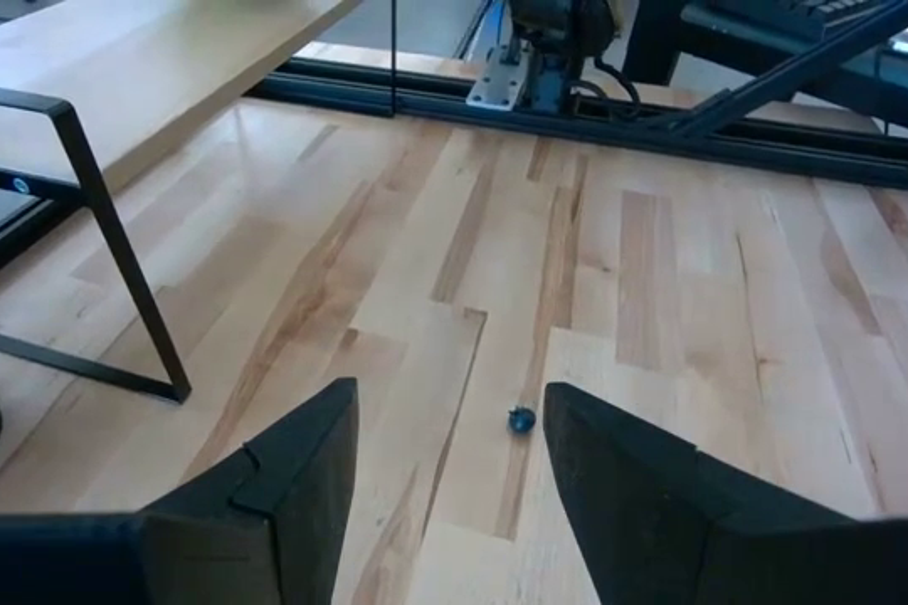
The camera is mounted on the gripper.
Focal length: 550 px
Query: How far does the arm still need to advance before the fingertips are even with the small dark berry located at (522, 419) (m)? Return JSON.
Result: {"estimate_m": 0.176}
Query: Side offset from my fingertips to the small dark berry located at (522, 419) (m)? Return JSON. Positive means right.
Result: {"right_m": 0.057}
